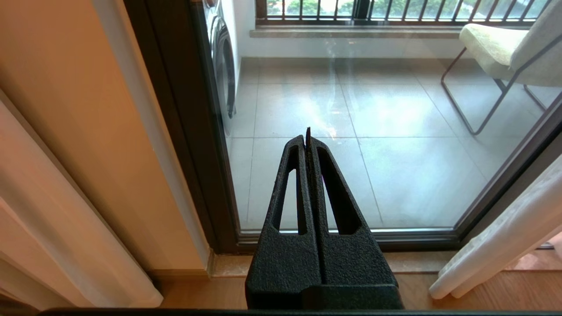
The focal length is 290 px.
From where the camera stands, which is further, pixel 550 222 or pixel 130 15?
pixel 550 222

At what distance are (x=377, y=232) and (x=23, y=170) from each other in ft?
3.444

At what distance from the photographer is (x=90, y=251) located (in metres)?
0.611

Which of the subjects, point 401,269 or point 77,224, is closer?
point 77,224

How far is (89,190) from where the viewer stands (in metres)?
0.620

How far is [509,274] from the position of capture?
1104 millimetres

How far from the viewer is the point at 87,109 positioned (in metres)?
0.475

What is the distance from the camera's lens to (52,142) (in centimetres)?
51.9

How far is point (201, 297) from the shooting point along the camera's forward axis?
3.212 feet

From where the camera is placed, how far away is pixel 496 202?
0.900 m

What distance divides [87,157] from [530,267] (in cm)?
154.7

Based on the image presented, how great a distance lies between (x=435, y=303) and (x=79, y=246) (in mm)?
1084

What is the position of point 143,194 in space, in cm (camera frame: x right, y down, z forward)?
(-30.6, 7.2, 64.3)

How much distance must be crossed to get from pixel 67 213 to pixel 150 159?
174mm

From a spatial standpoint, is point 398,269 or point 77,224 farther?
point 398,269

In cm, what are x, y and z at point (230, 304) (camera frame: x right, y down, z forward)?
(-16.9, 48.9, 97.8)

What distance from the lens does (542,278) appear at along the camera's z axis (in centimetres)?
109.6
